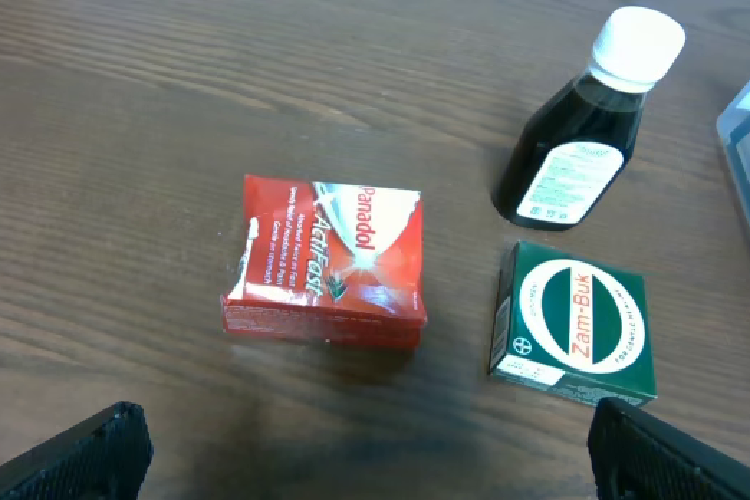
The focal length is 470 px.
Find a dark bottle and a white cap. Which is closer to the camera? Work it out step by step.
Dark bottle: pixel (576, 142), depth ≈ 21.0 cm
White cap: pixel (640, 40), depth ≈ 17.9 cm
Comparison: 17.9 < 21.0
Closer to the camera: white cap
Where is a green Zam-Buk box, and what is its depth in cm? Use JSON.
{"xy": [571, 329], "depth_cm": 19.9}
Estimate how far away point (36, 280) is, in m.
0.215
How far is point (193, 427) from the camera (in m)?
0.186
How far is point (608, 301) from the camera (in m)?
0.209
